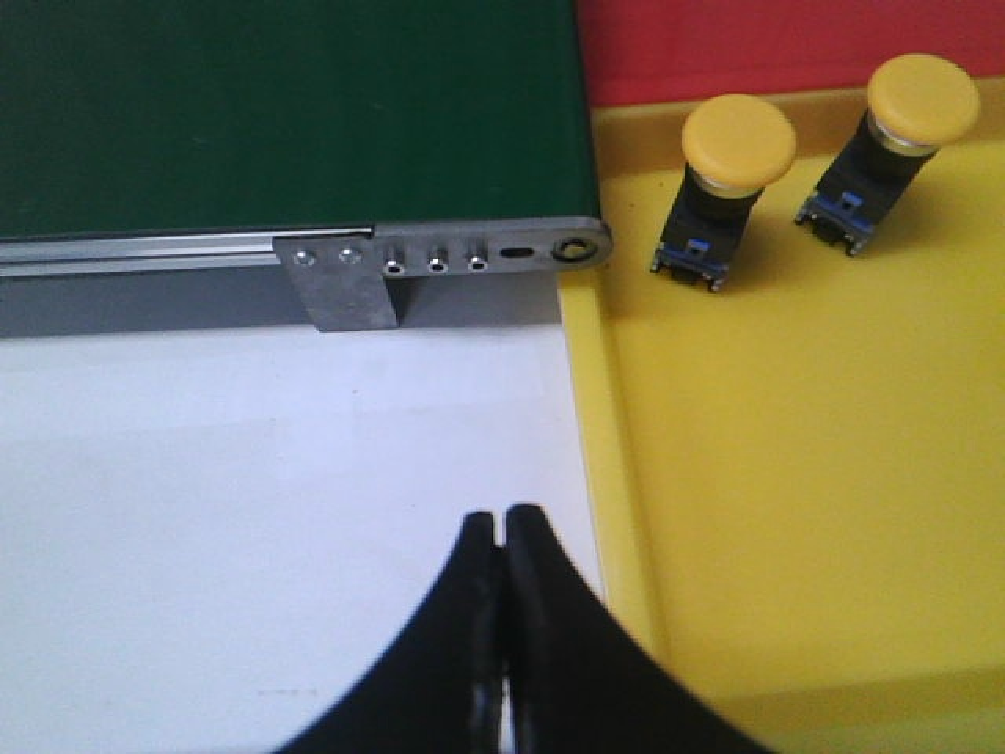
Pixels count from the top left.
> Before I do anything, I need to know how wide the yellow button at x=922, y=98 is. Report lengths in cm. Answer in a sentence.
From the image, the width of the yellow button at x=922, y=98 is estimated at 3.7cm.
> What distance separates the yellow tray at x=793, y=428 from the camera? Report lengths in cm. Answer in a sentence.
The distance from the camera to the yellow tray at x=793, y=428 is 30.1cm.
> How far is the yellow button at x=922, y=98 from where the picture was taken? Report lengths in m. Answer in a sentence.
From the lens, the yellow button at x=922, y=98 is about 0.268m away.
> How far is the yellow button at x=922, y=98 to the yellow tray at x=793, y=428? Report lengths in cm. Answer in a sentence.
The estimated distance from the yellow tray at x=793, y=428 to the yellow button at x=922, y=98 is 12.5cm.
